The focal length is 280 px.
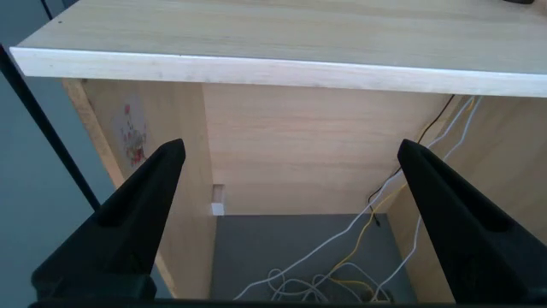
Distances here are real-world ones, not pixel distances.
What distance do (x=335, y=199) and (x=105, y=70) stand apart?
40.66 inches

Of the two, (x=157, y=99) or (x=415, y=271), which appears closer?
(x=157, y=99)

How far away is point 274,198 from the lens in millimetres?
1093

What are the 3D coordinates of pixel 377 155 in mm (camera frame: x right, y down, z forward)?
(359, -32, 957)

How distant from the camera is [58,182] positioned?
117.1cm

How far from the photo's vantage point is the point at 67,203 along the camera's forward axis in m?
1.157

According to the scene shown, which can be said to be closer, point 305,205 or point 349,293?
point 349,293

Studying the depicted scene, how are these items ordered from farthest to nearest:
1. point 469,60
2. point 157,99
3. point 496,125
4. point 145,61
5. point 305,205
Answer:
point 305,205
point 496,125
point 157,99
point 469,60
point 145,61

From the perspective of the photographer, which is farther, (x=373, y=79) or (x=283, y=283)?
(x=283, y=283)

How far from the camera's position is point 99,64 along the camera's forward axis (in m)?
0.182

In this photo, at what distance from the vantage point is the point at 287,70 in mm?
189

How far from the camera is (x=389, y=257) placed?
43.18 inches

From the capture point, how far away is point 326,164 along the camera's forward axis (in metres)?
0.974

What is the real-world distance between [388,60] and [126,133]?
0.253m

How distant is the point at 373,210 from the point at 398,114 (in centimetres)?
49.3

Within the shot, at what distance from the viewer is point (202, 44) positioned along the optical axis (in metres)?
0.193

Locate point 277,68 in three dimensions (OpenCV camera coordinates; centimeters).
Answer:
(0.4, -6.4, 18.7)

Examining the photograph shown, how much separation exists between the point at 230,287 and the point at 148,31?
36.83 inches

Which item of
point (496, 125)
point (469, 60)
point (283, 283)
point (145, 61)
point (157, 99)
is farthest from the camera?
point (283, 283)

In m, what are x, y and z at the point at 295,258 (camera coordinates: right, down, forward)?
(0.088, 0.350, 1.058)

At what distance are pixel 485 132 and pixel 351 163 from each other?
0.385 meters

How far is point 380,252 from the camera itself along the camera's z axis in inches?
43.48

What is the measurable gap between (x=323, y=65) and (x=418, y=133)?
0.826 m
